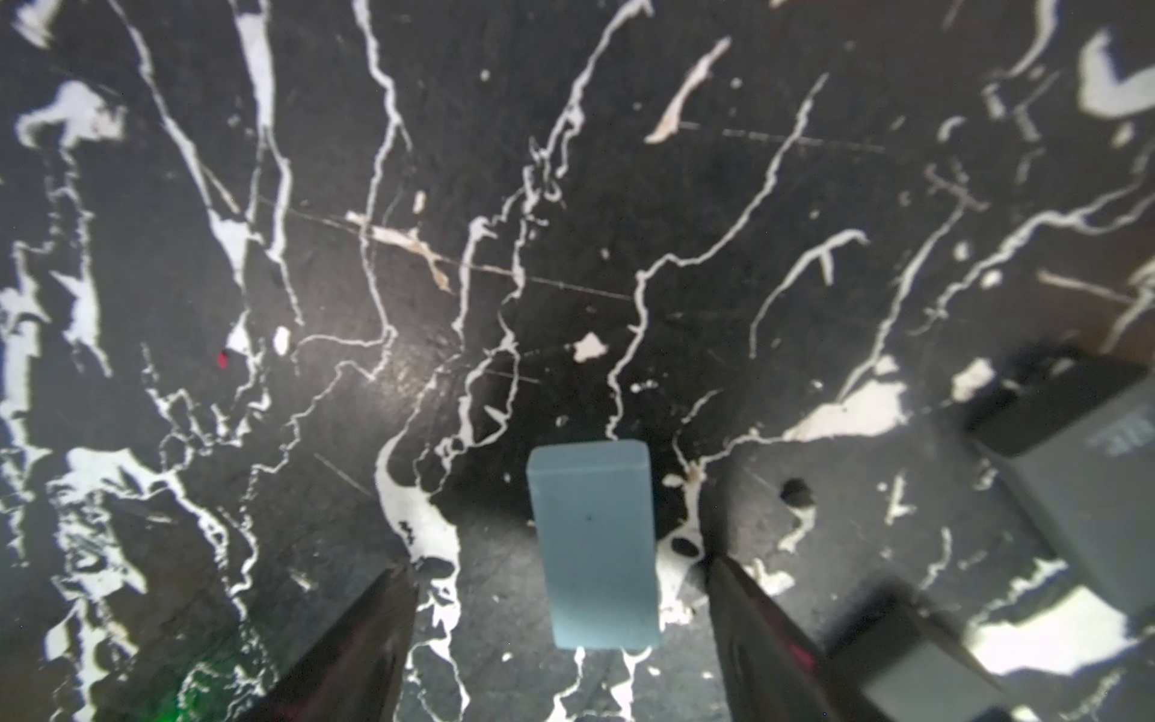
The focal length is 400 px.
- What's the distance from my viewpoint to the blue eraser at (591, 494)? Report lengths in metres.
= 0.080
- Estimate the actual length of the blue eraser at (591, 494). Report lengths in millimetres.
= 45
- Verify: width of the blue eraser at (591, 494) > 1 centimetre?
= Yes.
